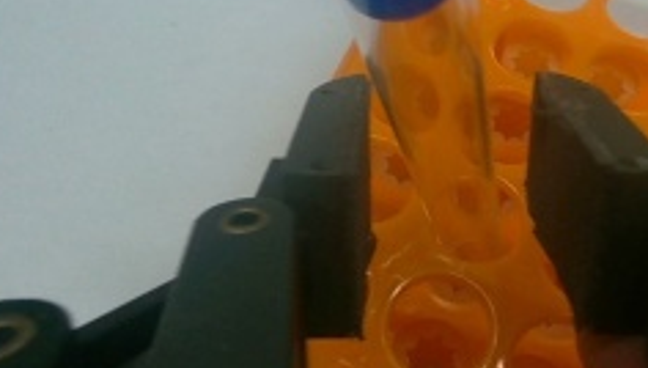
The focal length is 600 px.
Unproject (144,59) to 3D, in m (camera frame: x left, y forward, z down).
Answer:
(0.058, 0.204, -0.042)

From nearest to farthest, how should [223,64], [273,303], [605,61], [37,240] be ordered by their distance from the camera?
[273,303] → [605,61] → [37,240] → [223,64]

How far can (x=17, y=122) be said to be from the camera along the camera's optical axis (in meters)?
0.197

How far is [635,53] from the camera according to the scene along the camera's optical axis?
0.129 m

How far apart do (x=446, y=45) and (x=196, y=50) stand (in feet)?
0.518

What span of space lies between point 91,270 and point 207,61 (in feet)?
0.240

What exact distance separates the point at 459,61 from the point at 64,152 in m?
0.157

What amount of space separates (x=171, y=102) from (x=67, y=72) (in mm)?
38

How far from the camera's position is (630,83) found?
128 mm

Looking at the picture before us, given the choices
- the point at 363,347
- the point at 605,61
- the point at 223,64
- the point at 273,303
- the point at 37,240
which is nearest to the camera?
the point at 273,303

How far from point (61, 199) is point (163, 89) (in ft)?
0.144

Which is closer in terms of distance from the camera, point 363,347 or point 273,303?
point 273,303

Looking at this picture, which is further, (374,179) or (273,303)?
(374,179)

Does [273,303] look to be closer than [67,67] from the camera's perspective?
Yes

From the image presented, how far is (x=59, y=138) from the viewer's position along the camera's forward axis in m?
0.192

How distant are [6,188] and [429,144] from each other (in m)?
0.152

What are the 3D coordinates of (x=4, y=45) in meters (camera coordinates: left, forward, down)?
(0.106, 0.212, -0.047)

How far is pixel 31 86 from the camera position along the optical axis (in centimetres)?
20.3

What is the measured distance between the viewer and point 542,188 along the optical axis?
0.088 m

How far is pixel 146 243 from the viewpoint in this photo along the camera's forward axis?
174 mm

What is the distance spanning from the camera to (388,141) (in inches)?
4.47

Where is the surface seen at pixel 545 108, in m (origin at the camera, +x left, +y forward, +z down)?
(-0.033, 0.085, -0.011)

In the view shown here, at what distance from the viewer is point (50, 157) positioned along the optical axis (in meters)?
0.190
